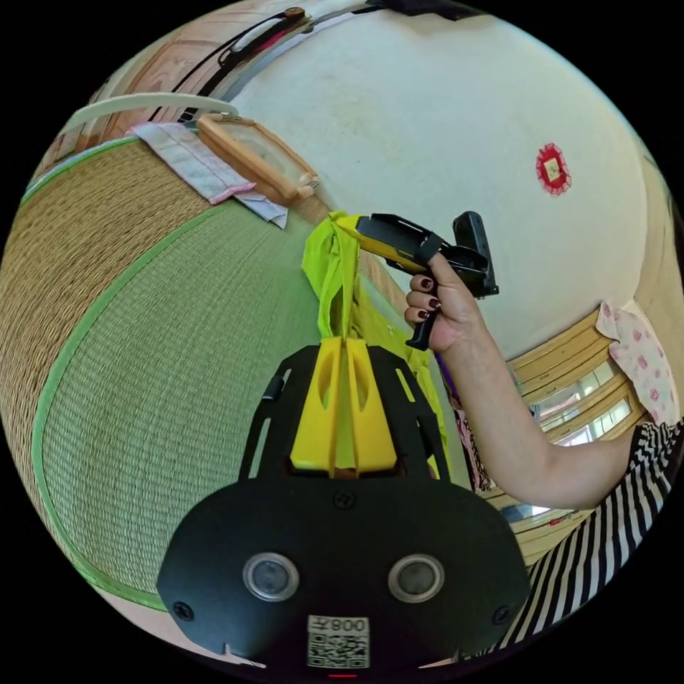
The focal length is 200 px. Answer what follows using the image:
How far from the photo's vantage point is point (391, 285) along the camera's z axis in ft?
2.720

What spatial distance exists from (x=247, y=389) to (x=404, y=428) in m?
0.169

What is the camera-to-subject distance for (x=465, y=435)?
0.764m

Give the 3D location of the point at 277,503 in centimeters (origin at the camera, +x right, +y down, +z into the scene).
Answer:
(-1.8, 4.5, 4.4)

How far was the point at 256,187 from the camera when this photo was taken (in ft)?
1.133

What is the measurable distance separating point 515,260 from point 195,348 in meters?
1.278

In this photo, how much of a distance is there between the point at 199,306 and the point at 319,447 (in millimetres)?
198

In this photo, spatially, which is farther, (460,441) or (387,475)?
(460,441)

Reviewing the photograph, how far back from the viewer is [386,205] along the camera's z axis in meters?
0.668

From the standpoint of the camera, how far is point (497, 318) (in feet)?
3.566

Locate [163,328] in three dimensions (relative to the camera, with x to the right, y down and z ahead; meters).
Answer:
(-0.163, -0.013, 0.141)

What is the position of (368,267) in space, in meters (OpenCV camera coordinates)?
(0.095, -0.268, 0.694)

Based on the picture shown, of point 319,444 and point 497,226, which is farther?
point 497,226

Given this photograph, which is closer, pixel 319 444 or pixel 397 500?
pixel 397 500

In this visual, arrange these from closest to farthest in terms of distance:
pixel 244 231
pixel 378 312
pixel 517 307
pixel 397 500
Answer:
pixel 397 500
pixel 244 231
pixel 378 312
pixel 517 307

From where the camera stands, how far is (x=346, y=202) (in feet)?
2.195

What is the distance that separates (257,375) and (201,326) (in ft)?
0.259

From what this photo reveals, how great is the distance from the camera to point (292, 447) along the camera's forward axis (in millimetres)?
64

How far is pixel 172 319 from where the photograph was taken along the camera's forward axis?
0.496 feet

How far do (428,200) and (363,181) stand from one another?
260 millimetres

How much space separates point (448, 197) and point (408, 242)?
28.47 inches

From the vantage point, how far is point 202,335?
0.171m

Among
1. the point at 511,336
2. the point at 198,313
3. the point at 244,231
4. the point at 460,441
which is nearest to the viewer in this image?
the point at 198,313
